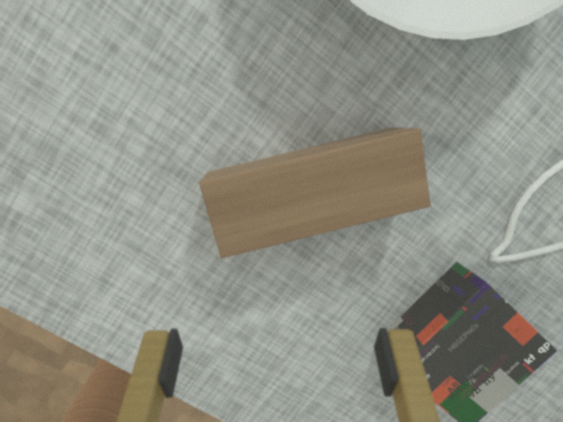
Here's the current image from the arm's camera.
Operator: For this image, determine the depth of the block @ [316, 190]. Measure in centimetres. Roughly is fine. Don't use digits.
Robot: nineteen centimetres
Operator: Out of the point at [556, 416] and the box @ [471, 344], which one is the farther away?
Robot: the point at [556, 416]
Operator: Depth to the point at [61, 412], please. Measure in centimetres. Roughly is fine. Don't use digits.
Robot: one hundred fifteen centimetres
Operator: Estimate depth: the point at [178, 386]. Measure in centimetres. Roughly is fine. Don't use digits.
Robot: twenty-five centimetres
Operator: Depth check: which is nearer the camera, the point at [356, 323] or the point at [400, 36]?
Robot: the point at [400, 36]
